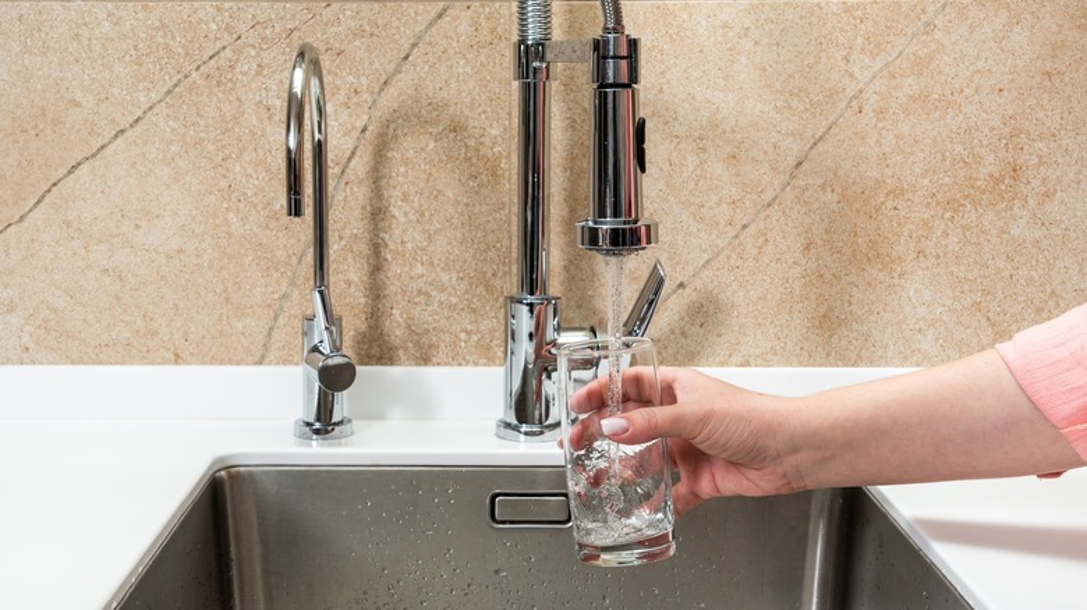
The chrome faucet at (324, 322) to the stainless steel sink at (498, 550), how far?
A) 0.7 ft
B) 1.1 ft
A

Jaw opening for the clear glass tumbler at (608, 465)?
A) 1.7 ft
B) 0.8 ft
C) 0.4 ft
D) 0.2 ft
D

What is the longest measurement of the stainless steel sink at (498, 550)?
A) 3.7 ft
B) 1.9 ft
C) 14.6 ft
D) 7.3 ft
B

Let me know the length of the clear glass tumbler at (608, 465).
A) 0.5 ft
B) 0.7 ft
A

